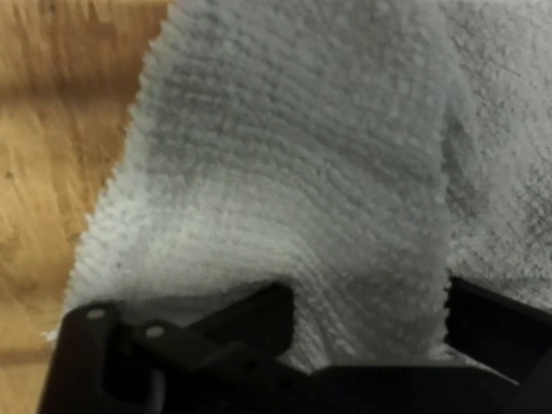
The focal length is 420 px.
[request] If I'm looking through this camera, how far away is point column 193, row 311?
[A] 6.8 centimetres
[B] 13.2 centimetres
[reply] [B]
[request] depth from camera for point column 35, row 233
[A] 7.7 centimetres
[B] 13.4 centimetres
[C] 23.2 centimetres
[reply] [B]
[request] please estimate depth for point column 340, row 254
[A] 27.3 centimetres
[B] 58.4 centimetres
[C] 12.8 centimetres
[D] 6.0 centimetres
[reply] [C]
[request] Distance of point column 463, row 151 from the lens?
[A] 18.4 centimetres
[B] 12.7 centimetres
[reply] [B]
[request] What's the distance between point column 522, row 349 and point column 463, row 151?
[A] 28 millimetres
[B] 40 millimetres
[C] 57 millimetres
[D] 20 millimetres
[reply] [C]
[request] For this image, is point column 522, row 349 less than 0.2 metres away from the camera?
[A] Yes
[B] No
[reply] [A]
